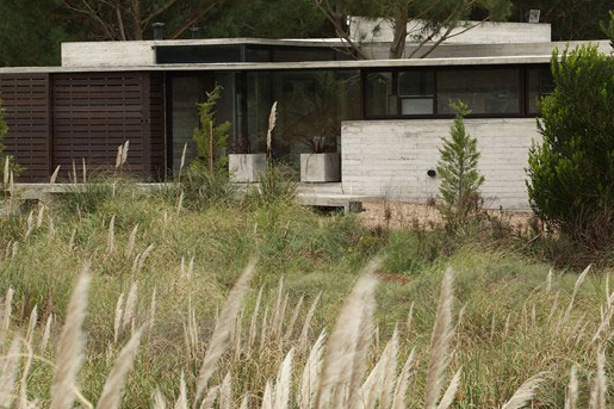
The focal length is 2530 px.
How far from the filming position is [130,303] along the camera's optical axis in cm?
866

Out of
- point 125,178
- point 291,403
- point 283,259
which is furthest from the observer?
point 125,178

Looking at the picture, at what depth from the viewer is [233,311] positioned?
4.47 m

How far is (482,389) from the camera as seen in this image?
11283 mm

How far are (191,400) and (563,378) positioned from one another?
1.96m

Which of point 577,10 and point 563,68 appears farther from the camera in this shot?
point 577,10

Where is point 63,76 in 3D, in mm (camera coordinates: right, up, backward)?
(-4611, 2418, -47985)

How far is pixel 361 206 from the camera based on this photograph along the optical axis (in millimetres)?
37696

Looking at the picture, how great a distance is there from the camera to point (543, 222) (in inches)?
1090

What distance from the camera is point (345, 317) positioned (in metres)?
4.07

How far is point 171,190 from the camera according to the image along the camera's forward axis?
30.5 m

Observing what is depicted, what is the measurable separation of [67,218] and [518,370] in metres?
17.1

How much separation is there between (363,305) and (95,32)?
56.7m

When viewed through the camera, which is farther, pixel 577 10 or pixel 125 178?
pixel 577 10

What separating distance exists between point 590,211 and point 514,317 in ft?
39.0

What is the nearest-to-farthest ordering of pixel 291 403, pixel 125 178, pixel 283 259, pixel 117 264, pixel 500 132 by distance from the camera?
1. pixel 291 403
2. pixel 117 264
3. pixel 283 259
4. pixel 125 178
5. pixel 500 132

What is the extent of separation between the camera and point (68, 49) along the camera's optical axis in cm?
4998

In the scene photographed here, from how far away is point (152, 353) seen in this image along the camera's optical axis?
11632 millimetres

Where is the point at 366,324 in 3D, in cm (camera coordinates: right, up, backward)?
(12, -24, -511)

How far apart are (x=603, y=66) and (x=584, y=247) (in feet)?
8.73

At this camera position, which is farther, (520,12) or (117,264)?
(520,12)

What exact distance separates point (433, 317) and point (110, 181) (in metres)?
15.7

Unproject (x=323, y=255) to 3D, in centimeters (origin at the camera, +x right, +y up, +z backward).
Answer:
(18, -54, -2663)
